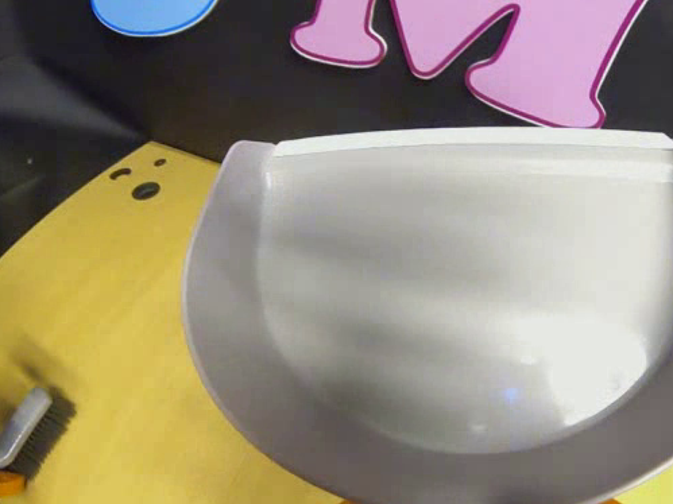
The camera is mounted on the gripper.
* **direct distance the grey dustpan @ (467, 297)–point (363, 43):** 39.0 cm.
* **depth excess of point (596, 70) over the grey dustpan @ (467, 297):** 16.4 cm.
* **camera range to the desktop @ (143, 445):** 42.5 cm.
* **distance between point (596, 70) and the desktop @ (143, 445):** 65.2 cm.
* **camera depth of point (363, 43):** 42.5 cm.
* **point (513, 376) range from camera:** 13.3 cm.
* **depth to point (595, 181):** 14.1 cm.
* **point (296, 166) z distance from camera:** 18.3 cm.
